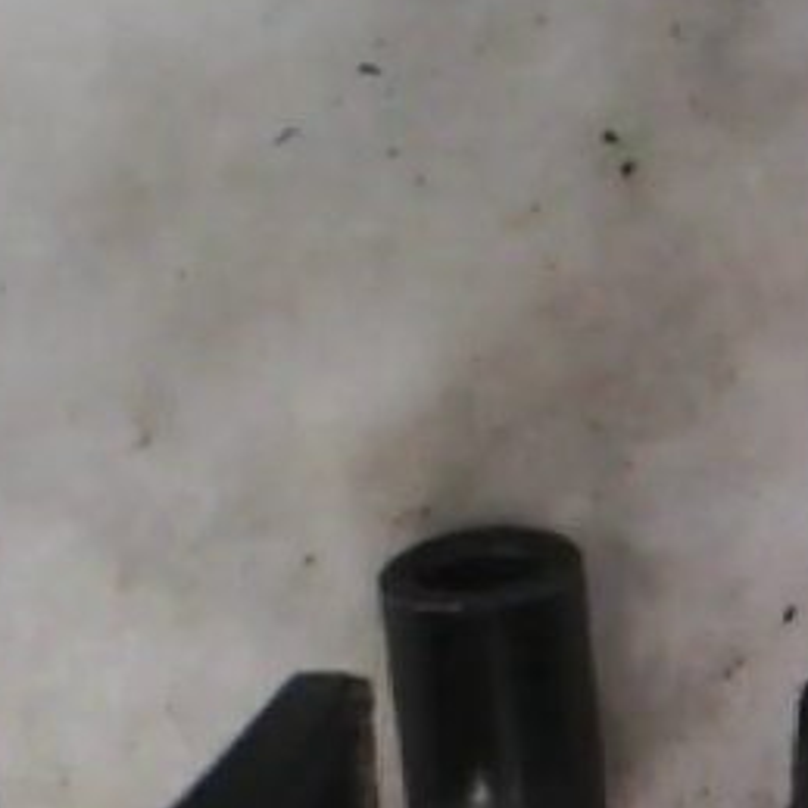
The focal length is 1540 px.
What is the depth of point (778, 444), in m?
0.143
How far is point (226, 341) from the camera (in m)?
0.139
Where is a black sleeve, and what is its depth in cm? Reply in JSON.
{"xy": [491, 756], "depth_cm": 13.3}
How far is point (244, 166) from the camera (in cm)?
13.5
